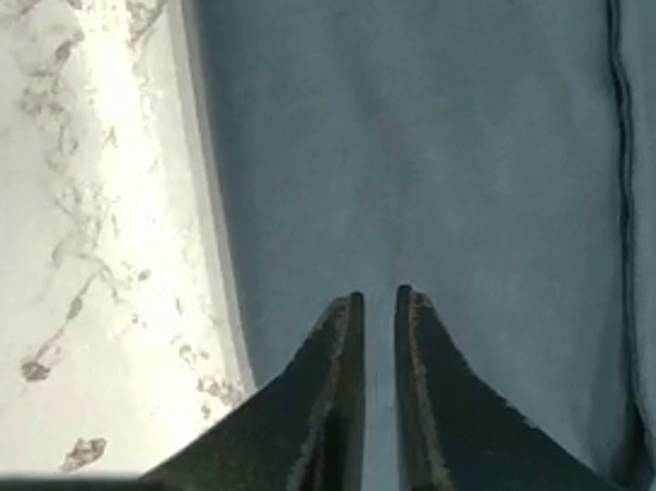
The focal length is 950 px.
The distance between the lens and the spot at (134, 83) is 0.207 metres.
The spot at (514, 134) appears at a camera distance of 0.261 metres.
Seen from the camera, the spot at (180, 424) lies at a depth of 0.237 metres.
Seen from the camera, the spot at (606, 380) lies at a depth of 0.301 metres.
From the look of it, the spot at (611, 199) is 0.284 metres from the camera.
The camera is separated from the spot at (22, 13) by 0.191 metres.
From the spot at (514, 134) to the spot at (134, 83) it is 0.108 metres.
The camera's distance to the spot at (388, 158) comes out to 0.242 metres.
